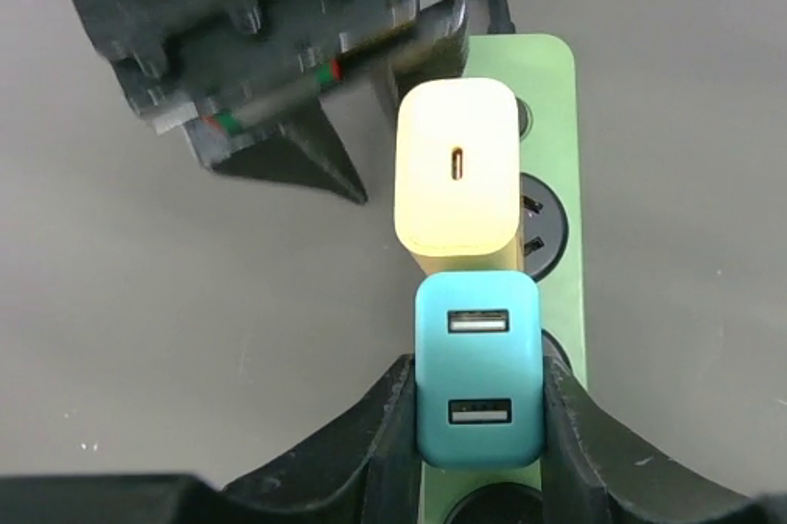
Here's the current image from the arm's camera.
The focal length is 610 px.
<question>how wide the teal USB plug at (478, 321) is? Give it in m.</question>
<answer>0.027m.</answer>
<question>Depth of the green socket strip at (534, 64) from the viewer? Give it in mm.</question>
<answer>189mm.</answer>
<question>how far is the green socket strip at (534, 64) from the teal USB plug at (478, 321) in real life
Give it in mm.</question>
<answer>97mm.</answer>
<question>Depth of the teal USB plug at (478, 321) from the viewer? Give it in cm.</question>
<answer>13.4cm.</answer>
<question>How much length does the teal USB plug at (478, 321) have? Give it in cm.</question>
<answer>4.3cm.</answer>
